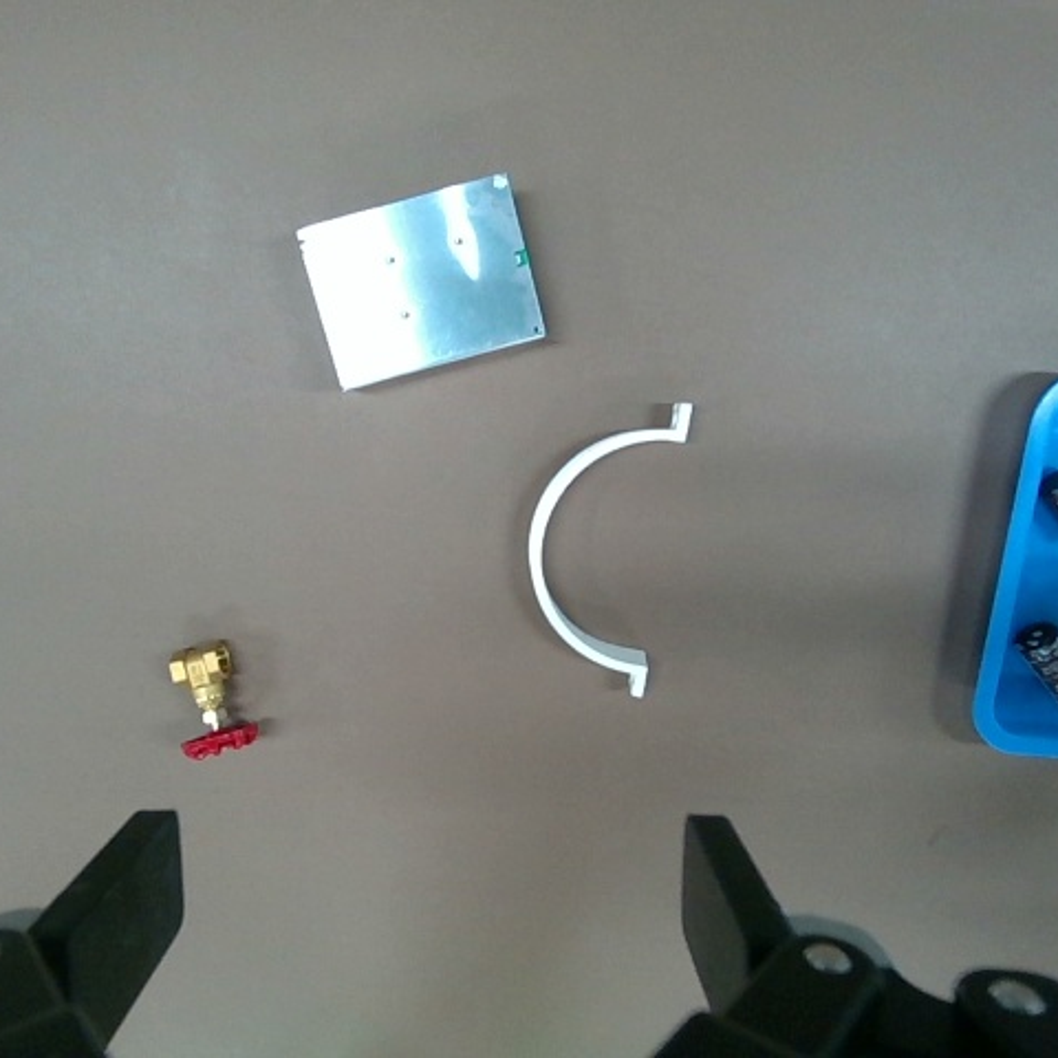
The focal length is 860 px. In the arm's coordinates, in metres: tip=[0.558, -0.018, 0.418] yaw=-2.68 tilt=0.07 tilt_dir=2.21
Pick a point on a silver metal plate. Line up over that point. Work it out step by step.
Silver metal plate: at (422, 281)
Where the gripper would land: (462, 530)
Offset right in the picture ≈ -0.020 m
Offset up in the picture ≈ 0.160 m
Picture right, in the arm's axes = (cos(yaw), sin(yaw)) = (cos(-2.68), sin(-2.68)) = (-0.895, -0.445)
Picture up, in the arm's axes = (-sin(yaw), cos(yaw)) = (0.445, -0.895)
Move = offset right · picture right + offset up · picture up = -0.020 · (-0.895, -0.445) + 0.160 · (0.445, -0.895) = (0.089, -0.134) m
Target = tip + move = (0.558, -0.018) + (0.089, -0.134) = (0.647, -0.152) m
Length of the move = √(0.089² + (-0.134)²) = 0.161 m
Lined up to begin with (within 0.02 m)? 0.161 ≥ 0.02, so no
